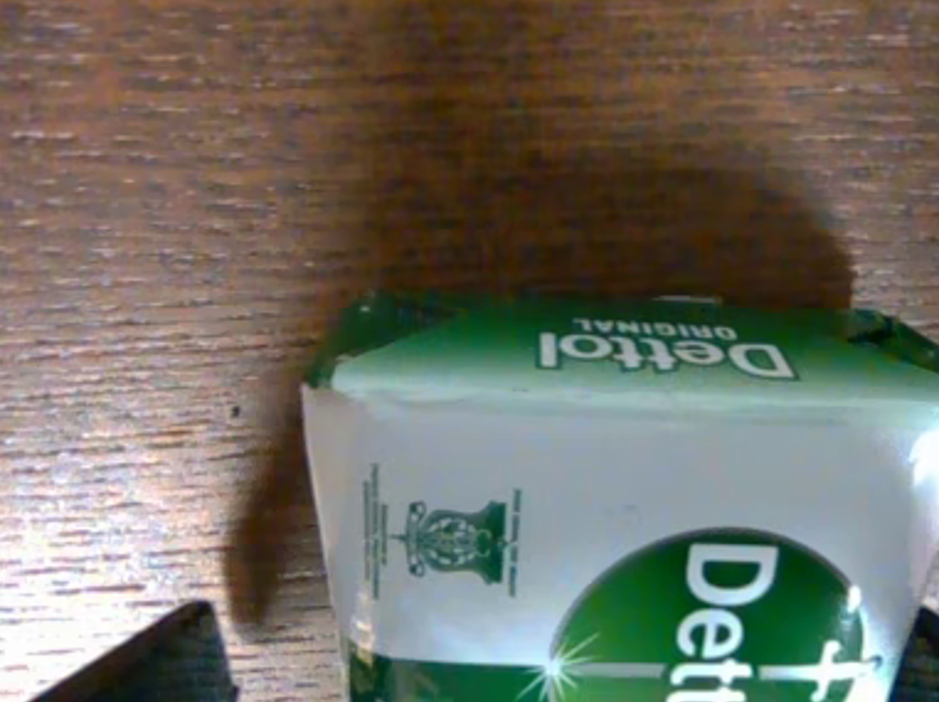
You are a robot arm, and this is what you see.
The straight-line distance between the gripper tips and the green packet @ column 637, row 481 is 4 cm.
